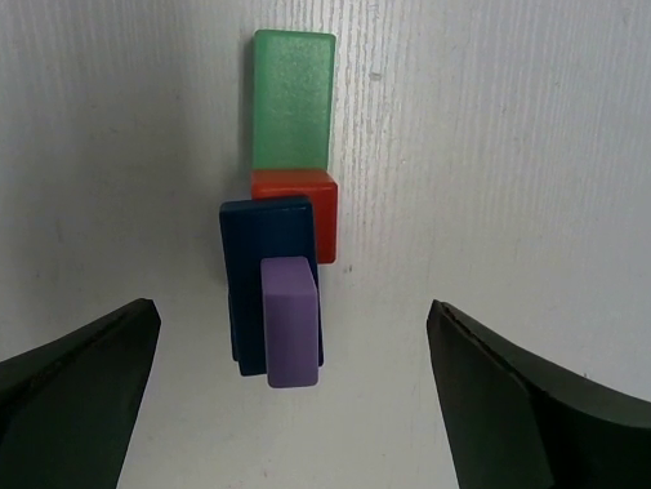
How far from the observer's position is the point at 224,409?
10.38 inches

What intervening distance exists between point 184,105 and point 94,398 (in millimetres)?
142

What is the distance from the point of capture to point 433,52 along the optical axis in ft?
0.73

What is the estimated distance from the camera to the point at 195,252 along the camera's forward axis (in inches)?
9.23

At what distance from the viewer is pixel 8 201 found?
0.21 m

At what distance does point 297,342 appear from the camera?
142 millimetres

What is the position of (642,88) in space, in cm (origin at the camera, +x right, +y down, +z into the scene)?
(15.1, -7.4, 24.2)

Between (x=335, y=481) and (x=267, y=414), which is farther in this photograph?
(x=335, y=481)

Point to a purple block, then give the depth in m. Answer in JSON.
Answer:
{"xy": [290, 323], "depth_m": 0.140}

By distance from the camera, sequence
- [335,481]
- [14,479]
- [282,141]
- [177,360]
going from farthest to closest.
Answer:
1. [335,481]
2. [177,360]
3. [282,141]
4. [14,479]

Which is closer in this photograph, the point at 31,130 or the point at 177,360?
the point at 31,130

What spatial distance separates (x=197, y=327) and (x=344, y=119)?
0.12 meters

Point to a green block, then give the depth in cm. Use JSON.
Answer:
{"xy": [294, 93], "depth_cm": 19.3}

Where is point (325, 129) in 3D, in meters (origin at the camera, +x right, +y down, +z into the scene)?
(0.000, -0.045, 0.199)

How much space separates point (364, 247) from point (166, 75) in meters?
0.12

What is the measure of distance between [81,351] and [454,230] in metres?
0.19

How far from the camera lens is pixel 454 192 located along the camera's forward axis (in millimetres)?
245

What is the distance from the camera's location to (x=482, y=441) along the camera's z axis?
104mm

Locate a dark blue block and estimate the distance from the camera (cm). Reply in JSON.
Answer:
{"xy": [267, 229], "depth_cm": 16.1}

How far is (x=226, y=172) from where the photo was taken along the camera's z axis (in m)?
0.23

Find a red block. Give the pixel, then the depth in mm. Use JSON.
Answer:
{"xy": [326, 217], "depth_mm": 178}
